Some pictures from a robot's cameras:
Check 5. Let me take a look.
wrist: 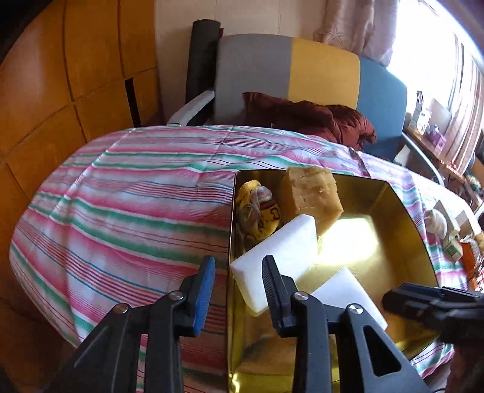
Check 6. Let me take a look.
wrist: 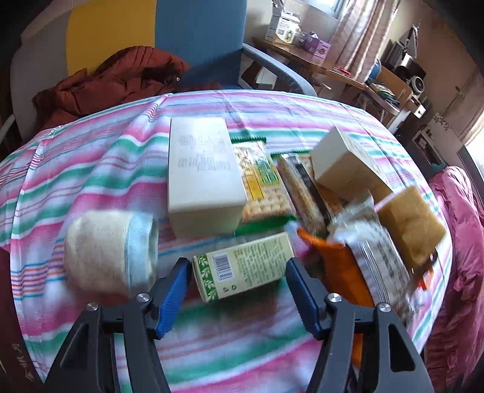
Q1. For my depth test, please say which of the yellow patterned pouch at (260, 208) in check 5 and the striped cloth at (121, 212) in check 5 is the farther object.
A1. The striped cloth.

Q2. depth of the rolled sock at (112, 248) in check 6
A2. 87 mm.

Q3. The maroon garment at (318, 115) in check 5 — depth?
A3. 539 mm.

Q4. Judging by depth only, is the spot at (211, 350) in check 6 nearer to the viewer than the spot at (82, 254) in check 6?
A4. No.

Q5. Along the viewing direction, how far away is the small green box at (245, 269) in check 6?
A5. 113 mm.

